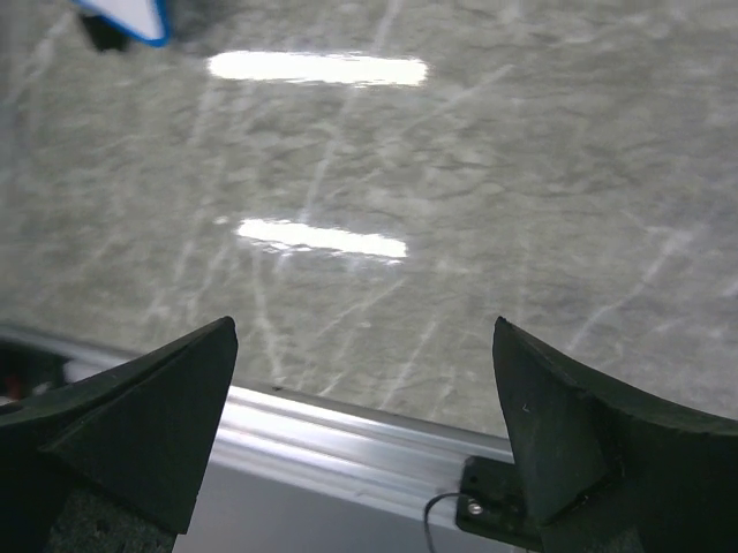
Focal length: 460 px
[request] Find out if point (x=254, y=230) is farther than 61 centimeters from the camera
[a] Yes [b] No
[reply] b
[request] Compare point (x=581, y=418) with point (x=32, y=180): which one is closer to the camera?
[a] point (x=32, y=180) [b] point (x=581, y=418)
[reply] b
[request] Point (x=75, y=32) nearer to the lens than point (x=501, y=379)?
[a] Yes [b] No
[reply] b
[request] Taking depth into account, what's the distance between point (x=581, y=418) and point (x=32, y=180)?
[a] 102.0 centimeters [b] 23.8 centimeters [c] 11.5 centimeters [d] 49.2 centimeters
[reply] d
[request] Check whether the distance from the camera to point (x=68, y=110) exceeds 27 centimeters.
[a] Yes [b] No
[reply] a
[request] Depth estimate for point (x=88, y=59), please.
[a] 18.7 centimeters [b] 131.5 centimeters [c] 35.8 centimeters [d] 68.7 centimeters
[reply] c
